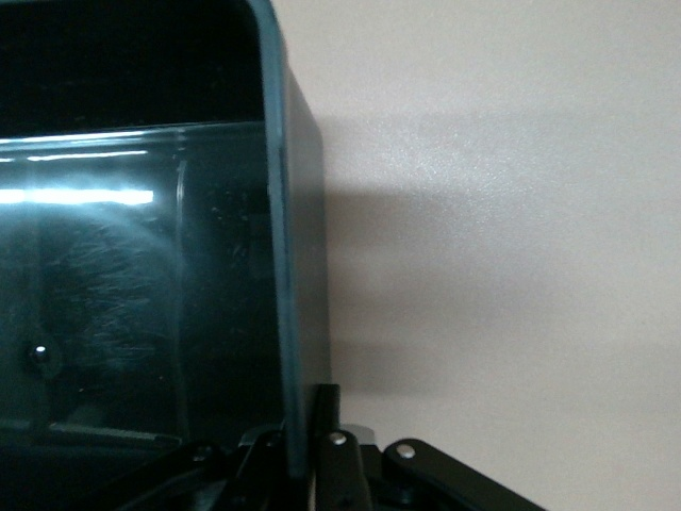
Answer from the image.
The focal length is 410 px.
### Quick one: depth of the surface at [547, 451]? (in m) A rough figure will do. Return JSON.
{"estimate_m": 0.21}

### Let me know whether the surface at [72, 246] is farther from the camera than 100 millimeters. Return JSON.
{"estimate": true}

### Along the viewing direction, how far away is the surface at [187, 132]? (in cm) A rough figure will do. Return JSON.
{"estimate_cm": 21}

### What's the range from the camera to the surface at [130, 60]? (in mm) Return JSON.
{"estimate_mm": 132}

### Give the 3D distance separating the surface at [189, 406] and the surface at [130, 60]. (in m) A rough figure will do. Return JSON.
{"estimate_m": 0.17}

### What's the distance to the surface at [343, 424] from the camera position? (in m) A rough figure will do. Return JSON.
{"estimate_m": 0.22}

